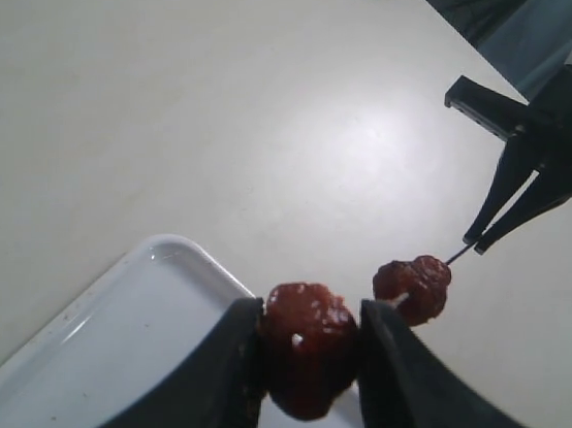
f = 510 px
Operator: How far ahead of the fingertips is the tray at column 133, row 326, measured along the gripper's pointing direction, in centimeters? Digits only.
Robot: 16.4
Operator: Checking alignment with the tray: does the arm go left or right?
Robot: left
